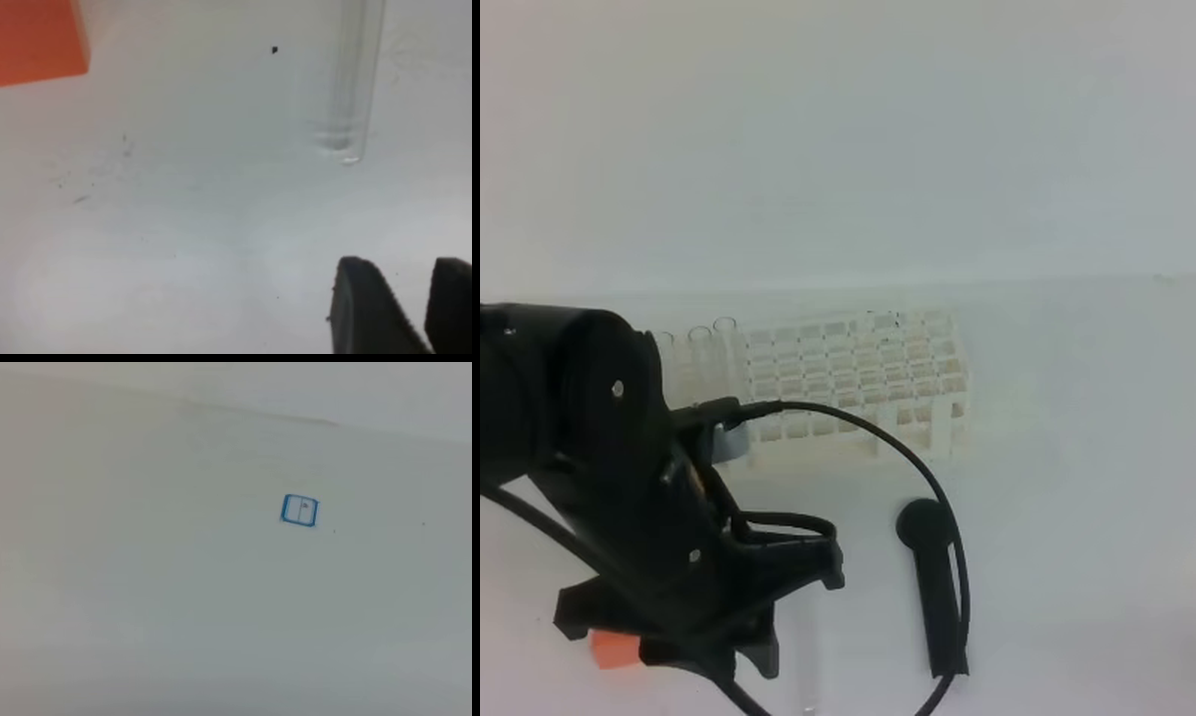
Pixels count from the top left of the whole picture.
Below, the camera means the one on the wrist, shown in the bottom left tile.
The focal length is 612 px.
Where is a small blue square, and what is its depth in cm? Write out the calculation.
Position in the image: (298, 510)
Edge pixels: (282, 506), (316, 513)
Span in pixels = √((316 − 282)² + (513 − 506)²) = 35 px
Real span ≈ 2.6 cm
Distance = focal length × real span ÷ span in pixels = 612 × 2.6 ÷ 35 = 45.5 cm
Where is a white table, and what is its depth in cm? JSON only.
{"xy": [136, 633], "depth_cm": 34.4}
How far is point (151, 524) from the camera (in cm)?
41.7
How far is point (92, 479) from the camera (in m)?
0.440
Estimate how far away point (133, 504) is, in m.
0.429
